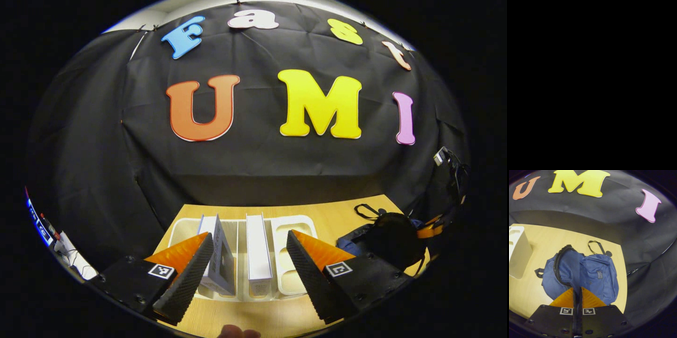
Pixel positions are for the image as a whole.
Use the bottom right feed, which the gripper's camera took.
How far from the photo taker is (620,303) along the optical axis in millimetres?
342

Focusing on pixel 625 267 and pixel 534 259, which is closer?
pixel 534 259

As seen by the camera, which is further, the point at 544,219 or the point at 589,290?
the point at 544,219

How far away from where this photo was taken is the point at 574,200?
33.1 cm

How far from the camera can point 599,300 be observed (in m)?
0.09

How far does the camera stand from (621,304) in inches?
13.34

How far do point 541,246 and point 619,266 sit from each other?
53.7 cm

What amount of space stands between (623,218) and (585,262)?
381 mm

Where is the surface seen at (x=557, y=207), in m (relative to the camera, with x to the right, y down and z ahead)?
(-0.208, -0.348, 0.360)

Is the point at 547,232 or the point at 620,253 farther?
the point at 620,253

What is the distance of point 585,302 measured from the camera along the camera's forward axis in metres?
0.09

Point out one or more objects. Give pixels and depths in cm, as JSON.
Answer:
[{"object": "bookshelf", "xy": [515, 251], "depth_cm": 17.4}]

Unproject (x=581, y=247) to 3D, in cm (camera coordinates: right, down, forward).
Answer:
(-7.0, -4.6, 48.4)

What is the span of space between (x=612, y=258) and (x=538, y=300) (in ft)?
1.73

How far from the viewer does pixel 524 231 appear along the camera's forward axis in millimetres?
396

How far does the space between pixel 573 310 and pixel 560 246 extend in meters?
0.44

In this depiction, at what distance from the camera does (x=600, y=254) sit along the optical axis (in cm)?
42.2

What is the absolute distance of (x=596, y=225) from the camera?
1.538 ft
